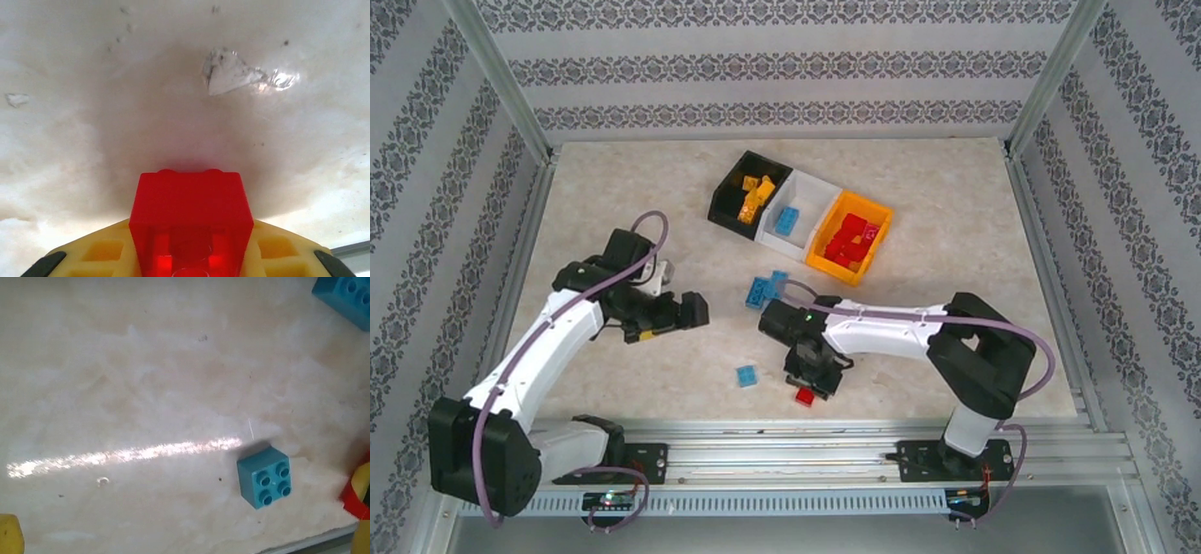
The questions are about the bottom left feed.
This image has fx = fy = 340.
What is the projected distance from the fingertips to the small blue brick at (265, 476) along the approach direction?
Approximately 4.5 inches
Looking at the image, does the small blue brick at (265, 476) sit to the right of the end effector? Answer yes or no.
Yes
